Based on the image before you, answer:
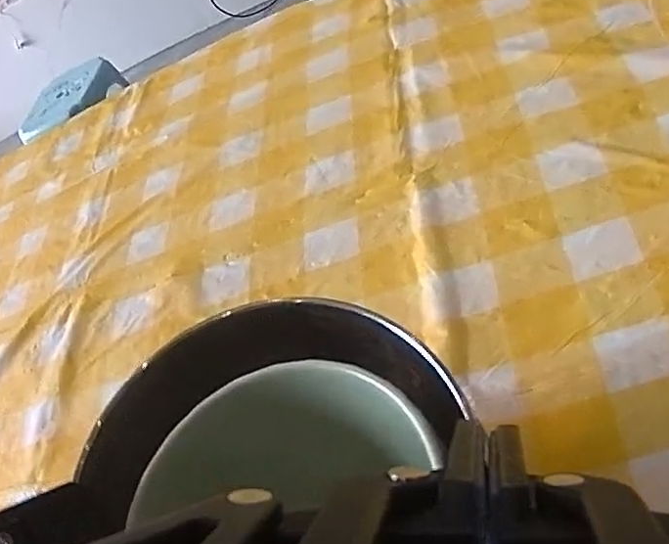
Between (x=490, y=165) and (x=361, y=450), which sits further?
(x=490, y=165)

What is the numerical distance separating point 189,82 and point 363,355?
43.2 centimetres

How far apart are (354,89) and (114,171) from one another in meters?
0.19

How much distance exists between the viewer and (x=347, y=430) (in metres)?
0.17

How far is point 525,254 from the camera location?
1.006 feet

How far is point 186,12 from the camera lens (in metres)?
1.54

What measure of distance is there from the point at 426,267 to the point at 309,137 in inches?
5.58

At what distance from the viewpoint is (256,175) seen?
16.92 inches

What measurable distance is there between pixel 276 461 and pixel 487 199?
19.7cm

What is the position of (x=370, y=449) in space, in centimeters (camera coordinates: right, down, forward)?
(0.8, 4.1, 16.8)

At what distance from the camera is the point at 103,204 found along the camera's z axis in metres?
0.49

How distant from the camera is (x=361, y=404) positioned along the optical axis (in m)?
0.17

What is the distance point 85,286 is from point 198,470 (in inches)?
11.30

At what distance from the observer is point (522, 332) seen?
0.28 meters

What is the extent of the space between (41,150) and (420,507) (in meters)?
0.59

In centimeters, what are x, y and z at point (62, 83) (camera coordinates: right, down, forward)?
(-57.4, -37.7, 140.8)

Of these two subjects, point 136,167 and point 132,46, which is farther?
point 132,46

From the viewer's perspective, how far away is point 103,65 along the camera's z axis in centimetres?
136.9

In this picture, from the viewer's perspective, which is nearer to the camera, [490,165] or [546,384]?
[546,384]

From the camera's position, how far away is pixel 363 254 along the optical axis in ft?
1.15

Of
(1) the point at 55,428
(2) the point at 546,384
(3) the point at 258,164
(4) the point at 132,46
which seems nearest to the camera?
(2) the point at 546,384

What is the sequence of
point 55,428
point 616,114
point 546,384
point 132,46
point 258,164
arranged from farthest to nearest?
point 132,46, point 258,164, point 55,428, point 616,114, point 546,384

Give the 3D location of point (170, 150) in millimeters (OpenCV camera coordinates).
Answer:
(-115, -82, 495)
